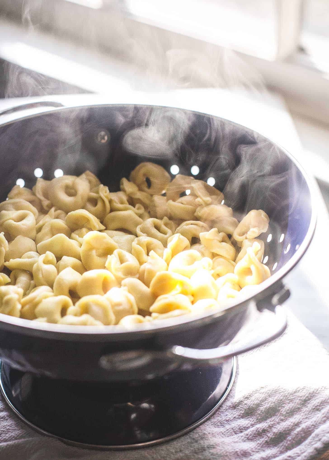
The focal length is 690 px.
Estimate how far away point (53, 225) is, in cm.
61.2
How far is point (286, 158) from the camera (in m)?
0.556
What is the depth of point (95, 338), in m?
0.394
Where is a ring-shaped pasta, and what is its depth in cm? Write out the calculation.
Location: (94, 308)
Opposite edges: (70, 307), (113, 313)
Apparent span = √((113 - 70)² + (313 - 307)²) = 43 px
True span ≈ 3.0 cm
Depth = focal length × true span / apparent span = 690 × 3.0 / 43 = 48.1 cm
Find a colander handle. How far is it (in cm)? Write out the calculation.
Location: (239, 346)
Opposite edges: (184, 360), (286, 315)
Apparent span = √((286 - 184)² + (360 - 315)²) = 111 px
True span ≈ 6.8 cm
Depth = focal length × true span / apparent span = 690 × 6.8 / 111 = 42.3 cm
